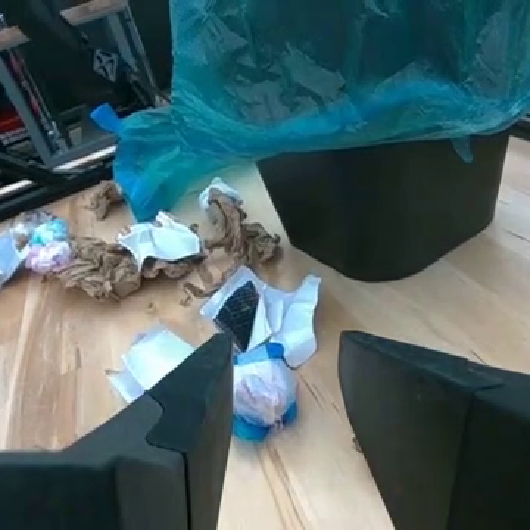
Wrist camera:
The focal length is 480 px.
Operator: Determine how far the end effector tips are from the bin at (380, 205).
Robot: About 22.9 centimeters.
